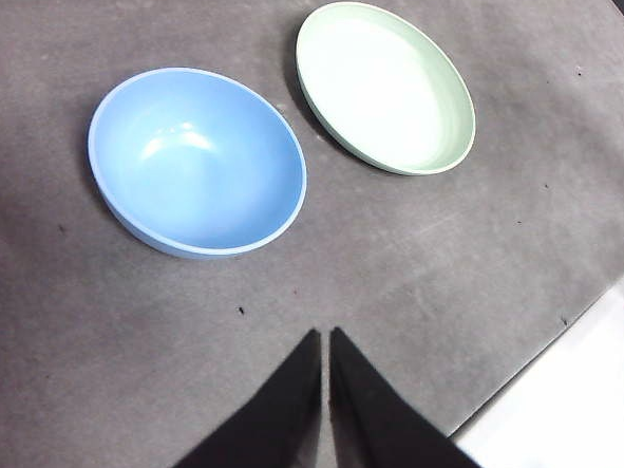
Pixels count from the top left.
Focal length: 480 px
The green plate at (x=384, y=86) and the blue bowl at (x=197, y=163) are 23.3 centimetres apart.
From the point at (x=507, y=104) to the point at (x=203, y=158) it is 40.5 centimetres.
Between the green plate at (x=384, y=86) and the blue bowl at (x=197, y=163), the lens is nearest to the blue bowl.
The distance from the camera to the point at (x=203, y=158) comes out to 35.4 centimetres.
